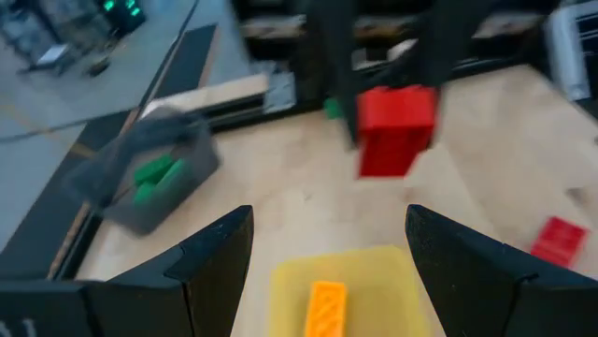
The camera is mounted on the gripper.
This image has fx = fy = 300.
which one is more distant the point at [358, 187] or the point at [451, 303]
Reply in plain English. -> That's the point at [358, 187].
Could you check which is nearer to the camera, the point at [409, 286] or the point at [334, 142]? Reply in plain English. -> It looks like the point at [409, 286] is nearer.
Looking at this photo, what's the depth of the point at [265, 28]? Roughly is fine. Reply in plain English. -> 18 centimetres.
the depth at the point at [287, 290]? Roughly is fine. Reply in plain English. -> It's 29 centimetres away.
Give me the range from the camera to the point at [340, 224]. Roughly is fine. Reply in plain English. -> 37 centimetres, roughly.
